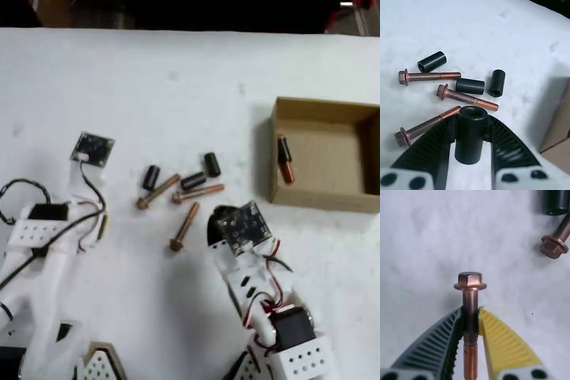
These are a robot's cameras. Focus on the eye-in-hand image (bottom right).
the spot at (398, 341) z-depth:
162 mm
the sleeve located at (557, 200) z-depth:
120 mm
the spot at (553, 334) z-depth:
147 mm
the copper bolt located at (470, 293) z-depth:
113 mm
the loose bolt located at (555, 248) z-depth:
124 mm
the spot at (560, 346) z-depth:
147 mm
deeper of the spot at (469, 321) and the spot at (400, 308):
The spot at (400, 308)
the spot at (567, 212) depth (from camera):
126 mm
